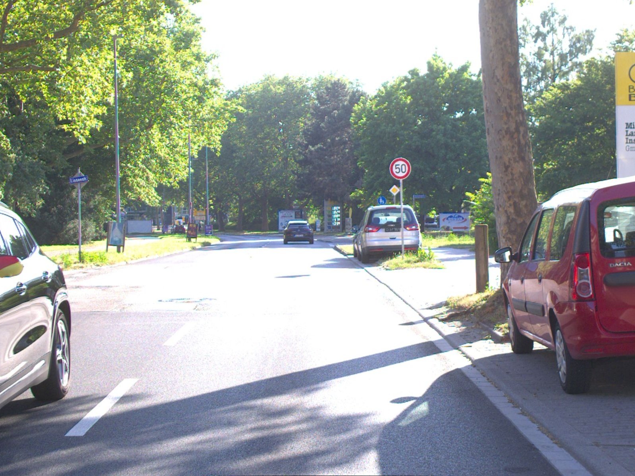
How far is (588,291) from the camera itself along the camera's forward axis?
1010 cm

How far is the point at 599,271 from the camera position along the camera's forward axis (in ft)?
32.8

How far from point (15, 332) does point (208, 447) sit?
4.82 feet

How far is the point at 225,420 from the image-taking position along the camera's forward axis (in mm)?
9575

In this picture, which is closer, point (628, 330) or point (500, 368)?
point (628, 330)

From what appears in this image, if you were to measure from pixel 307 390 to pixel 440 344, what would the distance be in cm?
412

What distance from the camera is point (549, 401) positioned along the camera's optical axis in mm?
10383

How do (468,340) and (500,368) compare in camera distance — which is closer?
(500,368)

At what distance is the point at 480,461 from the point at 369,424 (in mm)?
1461

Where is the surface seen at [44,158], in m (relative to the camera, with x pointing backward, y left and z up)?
(-66.32, 13.32, 3.87)

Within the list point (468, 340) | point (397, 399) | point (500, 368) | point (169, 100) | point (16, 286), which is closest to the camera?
point (16, 286)

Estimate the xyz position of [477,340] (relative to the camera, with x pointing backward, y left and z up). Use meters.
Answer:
(-15.21, -1.79, -1.14)

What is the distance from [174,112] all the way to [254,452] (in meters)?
63.5

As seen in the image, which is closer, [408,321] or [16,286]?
[16,286]

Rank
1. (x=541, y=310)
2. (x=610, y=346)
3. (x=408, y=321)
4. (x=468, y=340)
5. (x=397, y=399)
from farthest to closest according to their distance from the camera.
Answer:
(x=408, y=321) → (x=468, y=340) → (x=541, y=310) → (x=397, y=399) → (x=610, y=346)

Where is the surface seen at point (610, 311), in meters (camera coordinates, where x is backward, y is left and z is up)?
(-10.03, -2.17, -0.54)

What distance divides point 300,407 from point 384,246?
30038mm

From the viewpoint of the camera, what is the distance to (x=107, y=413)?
9948 millimetres

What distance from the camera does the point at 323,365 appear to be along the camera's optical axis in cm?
1300

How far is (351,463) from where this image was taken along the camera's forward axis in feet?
26.6

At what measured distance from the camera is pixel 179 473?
25.3ft

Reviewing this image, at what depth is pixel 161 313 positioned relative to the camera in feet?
63.4

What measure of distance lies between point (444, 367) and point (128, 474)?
5583 millimetres
